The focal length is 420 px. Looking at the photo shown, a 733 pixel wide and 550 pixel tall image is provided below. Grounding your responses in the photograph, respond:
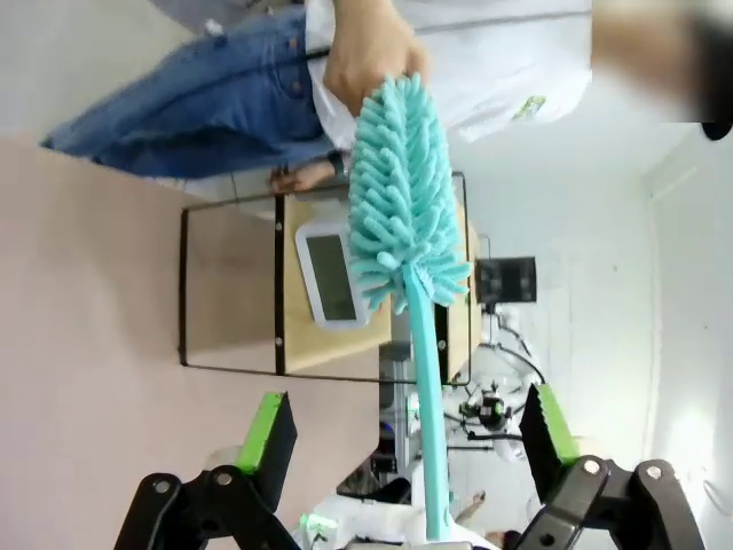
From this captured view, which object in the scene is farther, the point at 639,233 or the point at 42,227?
the point at 639,233

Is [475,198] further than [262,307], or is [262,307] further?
[475,198]

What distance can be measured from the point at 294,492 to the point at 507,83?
0.839 metres

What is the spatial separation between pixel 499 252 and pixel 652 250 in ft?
4.655

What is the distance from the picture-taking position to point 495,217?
362.1cm

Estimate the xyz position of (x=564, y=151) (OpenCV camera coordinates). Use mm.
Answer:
(1563, -1034, 2951)

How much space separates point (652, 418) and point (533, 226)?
2.083 metres

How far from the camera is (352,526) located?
3.290 ft

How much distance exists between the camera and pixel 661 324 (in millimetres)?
2942

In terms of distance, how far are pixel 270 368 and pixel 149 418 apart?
0.924ft

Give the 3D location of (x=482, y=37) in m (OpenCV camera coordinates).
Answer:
(0.170, -0.362, 0.527)

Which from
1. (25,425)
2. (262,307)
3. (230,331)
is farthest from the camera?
(262,307)

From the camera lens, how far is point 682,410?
237.2 centimetres

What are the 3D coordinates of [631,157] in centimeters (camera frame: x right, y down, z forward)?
(209.3, -98.4, 273.3)

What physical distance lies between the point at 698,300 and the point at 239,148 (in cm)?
295.1

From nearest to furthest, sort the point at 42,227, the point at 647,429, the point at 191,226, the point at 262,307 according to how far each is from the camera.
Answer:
the point at 42,227
the point at 191,226
the point at 262,307
the point at 647,429

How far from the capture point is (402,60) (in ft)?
1.112

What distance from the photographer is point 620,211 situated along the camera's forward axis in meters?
3.168

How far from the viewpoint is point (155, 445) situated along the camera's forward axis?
43.2 centimetres

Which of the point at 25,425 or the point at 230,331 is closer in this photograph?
the point at 25,425

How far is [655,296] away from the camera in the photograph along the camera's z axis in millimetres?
3013

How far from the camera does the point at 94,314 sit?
0.369 metres

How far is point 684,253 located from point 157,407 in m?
3.290
